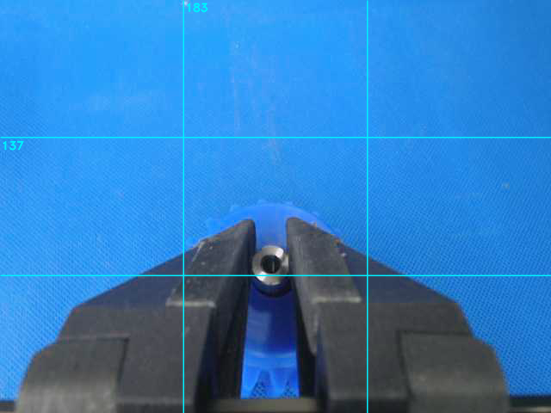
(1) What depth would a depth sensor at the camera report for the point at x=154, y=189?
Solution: 225 millimetres
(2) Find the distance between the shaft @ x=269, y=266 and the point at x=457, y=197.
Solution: 114 millimetres
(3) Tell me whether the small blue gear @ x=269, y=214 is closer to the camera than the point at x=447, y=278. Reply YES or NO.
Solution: YES
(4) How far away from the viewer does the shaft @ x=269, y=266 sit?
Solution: 155 millimetres
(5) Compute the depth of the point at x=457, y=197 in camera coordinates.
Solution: 234 millimetres
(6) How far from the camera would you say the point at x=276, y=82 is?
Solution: 251 millimetres
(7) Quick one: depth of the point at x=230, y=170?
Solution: 231 millimetres
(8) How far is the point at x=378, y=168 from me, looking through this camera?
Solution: 237 millimetres
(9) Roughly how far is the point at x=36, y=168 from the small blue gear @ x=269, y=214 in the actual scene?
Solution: 107 millimetres
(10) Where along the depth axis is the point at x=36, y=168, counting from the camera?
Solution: 225 millimetres
